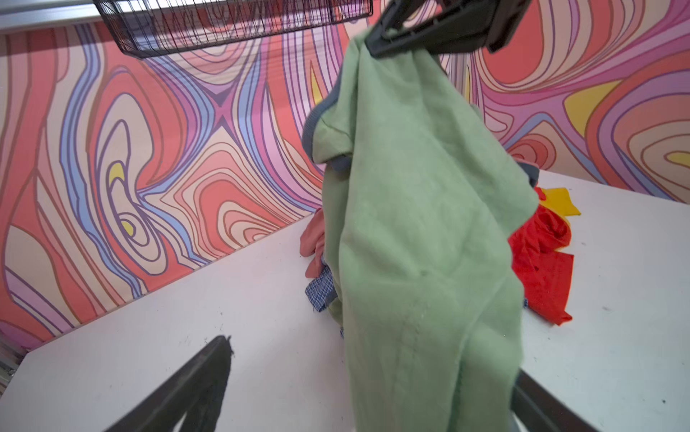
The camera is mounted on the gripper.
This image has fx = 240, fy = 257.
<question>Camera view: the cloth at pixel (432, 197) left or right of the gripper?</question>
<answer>right</answer>
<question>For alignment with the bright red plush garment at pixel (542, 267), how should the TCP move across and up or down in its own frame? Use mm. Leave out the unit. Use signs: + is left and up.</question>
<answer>[-309, -152]</answer>
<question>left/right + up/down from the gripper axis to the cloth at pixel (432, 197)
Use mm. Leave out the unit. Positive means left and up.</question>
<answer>[-48, 36]</answer>
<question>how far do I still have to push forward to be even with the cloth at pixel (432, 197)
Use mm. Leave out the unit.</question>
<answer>59</answer>
